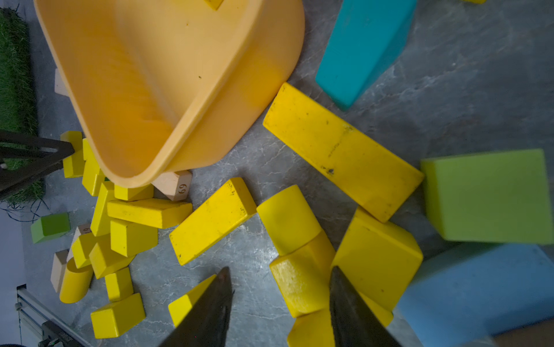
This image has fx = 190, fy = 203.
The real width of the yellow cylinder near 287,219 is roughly 3 centimeters.
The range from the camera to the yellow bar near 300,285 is 10 centimeters.
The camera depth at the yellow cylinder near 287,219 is 11 centimeters.
